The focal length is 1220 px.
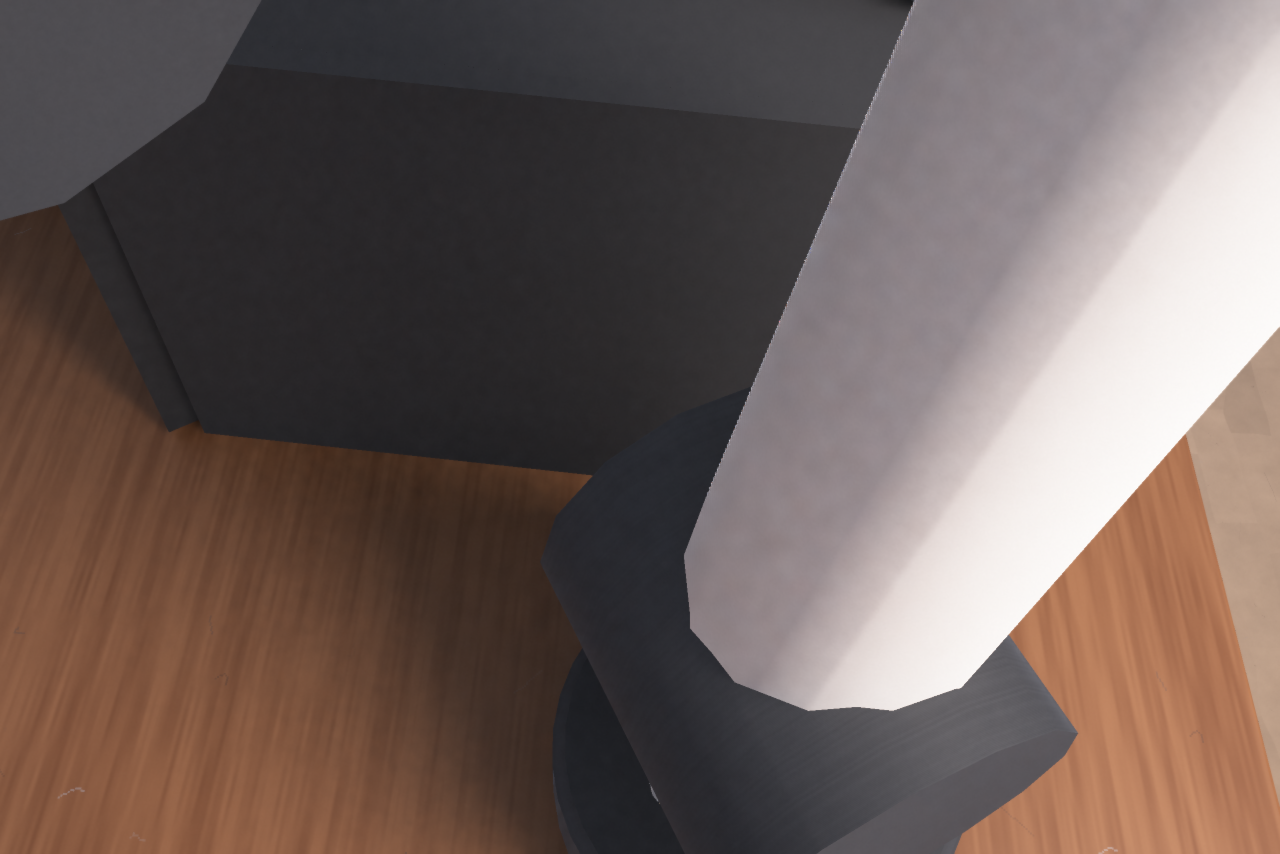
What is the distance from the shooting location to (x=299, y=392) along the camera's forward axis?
0.449 m

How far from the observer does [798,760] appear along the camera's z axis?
26.9 centimetres

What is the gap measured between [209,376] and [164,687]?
0.111 m

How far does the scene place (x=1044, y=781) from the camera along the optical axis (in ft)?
1.357

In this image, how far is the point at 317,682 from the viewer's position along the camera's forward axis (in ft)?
1.387

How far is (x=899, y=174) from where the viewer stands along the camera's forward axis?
0.186 metres

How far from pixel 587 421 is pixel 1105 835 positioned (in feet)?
0.736

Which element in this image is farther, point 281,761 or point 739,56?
point 281,761

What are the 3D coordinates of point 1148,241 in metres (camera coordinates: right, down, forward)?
(0.068, -0.025, 0.164)

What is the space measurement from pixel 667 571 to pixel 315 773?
0.176 metres

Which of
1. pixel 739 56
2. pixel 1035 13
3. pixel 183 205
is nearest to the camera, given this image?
pixel 1035 13

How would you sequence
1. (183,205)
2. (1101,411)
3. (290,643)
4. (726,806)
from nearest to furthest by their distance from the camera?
(1101,411) < (726,806) < (183,205) < (290,643)

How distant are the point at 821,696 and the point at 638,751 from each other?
2.45 inches

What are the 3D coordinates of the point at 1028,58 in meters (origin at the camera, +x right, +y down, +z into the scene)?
(0.051, -0.048, 0.159)

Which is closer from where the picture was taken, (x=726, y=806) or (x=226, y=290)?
(x=726, y=806)

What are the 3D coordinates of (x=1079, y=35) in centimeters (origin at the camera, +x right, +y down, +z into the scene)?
(5.5, -4.9, 15.2)

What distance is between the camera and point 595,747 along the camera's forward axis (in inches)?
14.88

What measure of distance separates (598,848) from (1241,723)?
234 millimetres

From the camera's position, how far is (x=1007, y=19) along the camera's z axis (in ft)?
0.524

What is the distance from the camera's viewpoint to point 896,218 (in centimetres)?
18.9

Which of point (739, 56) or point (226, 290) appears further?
point (226, 290)

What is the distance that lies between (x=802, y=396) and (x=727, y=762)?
0.100m

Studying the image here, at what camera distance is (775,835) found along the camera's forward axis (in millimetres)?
268
